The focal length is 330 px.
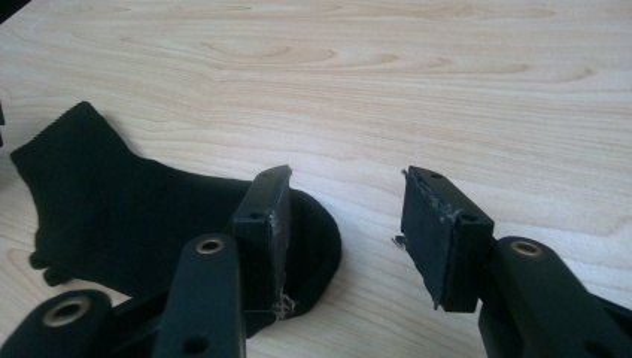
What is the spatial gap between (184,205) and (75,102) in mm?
199

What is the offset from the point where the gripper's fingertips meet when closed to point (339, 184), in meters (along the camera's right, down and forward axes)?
(0.005, -0.003, 0.079)

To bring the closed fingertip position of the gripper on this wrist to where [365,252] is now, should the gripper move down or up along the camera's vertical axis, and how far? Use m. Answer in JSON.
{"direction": "down", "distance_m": 0.031}

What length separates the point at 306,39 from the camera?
0.905ft

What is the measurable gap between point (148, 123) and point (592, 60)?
31.5 cm

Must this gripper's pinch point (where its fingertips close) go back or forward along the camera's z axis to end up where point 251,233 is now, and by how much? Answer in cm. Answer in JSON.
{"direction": "back", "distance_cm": 3.8}

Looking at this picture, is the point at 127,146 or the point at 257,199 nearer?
the point at 257,199

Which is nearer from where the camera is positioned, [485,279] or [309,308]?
[485,279]

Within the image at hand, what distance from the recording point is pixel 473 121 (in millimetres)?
193

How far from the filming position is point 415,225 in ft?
0.314

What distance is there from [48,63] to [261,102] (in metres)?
0.299

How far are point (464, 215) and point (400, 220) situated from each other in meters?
0.098

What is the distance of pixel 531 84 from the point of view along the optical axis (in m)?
0.198

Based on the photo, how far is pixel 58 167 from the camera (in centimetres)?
23.9

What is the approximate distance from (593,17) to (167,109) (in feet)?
1.042

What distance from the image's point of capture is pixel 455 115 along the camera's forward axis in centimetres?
19.8

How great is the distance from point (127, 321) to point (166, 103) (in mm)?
246

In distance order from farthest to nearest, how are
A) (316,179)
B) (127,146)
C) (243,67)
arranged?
(243,67), (127,146), (316,179)

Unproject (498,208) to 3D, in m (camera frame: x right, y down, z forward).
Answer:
(0.092, 0.015, 0.162)

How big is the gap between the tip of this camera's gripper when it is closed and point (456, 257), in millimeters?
47

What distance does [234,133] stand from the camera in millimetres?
234

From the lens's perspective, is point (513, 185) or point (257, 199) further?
point (513, 185)

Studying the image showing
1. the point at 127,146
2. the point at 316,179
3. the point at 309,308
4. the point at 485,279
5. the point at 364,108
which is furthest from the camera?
the point at 127,146

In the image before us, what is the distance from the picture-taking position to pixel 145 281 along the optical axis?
0.604ft

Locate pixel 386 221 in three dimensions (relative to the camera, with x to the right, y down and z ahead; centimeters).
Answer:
(3.8, 2.3, 17.2)

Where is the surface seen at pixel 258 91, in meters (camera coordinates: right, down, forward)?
(-0.044, -0.068, 0.253)

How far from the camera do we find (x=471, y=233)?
0.236 ft
